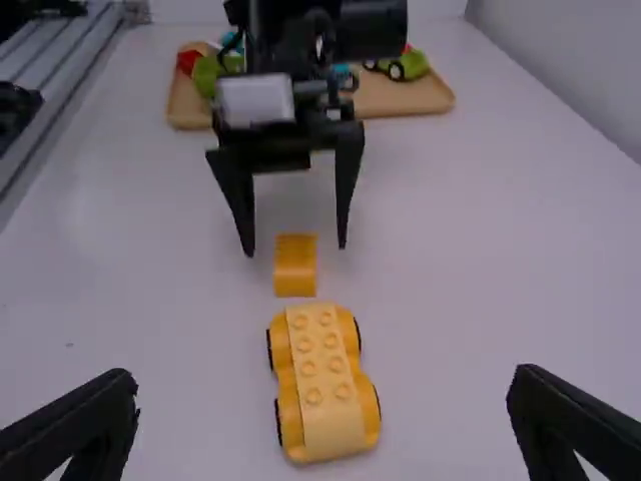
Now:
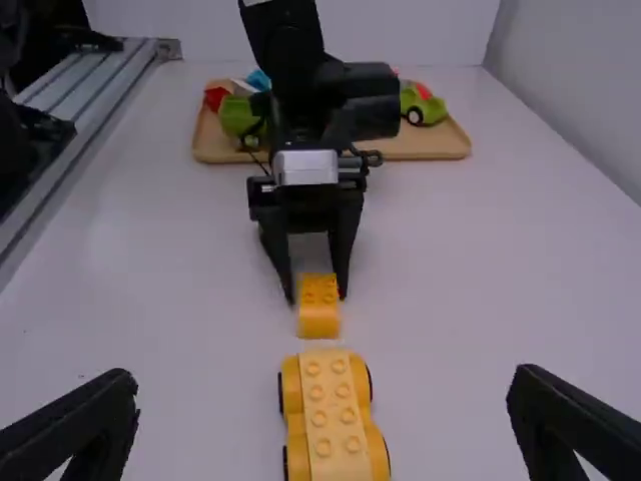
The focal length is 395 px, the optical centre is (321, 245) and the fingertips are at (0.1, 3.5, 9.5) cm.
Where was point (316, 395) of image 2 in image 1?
[305, 347]
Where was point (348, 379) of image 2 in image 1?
[335, 329]
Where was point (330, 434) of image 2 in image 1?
[319, 383]
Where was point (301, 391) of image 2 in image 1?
[290, 344]
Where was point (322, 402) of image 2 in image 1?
[310, 353]
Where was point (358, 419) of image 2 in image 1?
[346, 367]
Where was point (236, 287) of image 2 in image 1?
[218, 252]
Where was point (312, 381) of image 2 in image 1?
[300, 333]
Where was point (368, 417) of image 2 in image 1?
[356, 365]
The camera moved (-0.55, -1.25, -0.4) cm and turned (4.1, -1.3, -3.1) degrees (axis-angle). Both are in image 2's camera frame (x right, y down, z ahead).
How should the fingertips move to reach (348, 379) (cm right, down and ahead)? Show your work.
In image 1: (335, 329)
Lens distortion: small
With the camera's turn undone = (335, 329) rotated by (-4.1, 1.3, 3.1) degrees = (339, 360)
Shift in y = 360 - 379 = -19 px
Pixels from centre = 360 - 245 = 115 px
Depth = (focal length * move down - pixels from centre * move ahead) / shift = (395 * (-1.25) - 115 * (-0.4)) / (-19) = (-493.75 - (-46)) / (-19) = -447.75 / (-19) = 23.6 cm
Right of the camera = (x - centre x) * depth / focal length = (348 - 321) * 23.6 / 395 = 1.6 cm
Down from the camera = (y - centre y) * depth / focal length = (379 - 245) * 23.6 / 395 = 8.0 cm
Offset = (right, down, depth) - fingertips = (1.6, 8.0, 23.6) - (0.1, 3.5, 9.5) = (1.5, 4.5, 14.1) cm
If I closed now, would that point be between the fingertips? no
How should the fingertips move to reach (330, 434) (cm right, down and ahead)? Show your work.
In image 1: (319, 383)
Lens distortion: small
With the camera's turn undone = (319, 383) rotated by (-4.1, 1.3, 3.1) degrees = (320, 415)
Shift in y = 415 - 434 = -19 px
Pixels from centre = 415 - 245 = 170 px
Depth = (focal length * move down - pixels from centre * move ahead) / shift = (395 * (-1.25) - 170 * (-0.4)) / (-19) = (-493.75 - (-68)) / (-19) = -425.75 / (-19) = 22.4 cm
Right of the camera = (x - centre x) * depth / focal length = (330 - 321) * 22.4 / 395 = 0.5 cm
Down from the camera = (y - centre y) * depth / focal length = (434 - 245) * 22.4 / 395 = 10.7 cm
Offset = (right, down, depth) - fingertips = (0.5, 10.7, 22.4) - (0.1, 3.5, 9.5) = (0.4, 7.2, 12.9) cm
If I closed now, would that point be between the fingertips? no
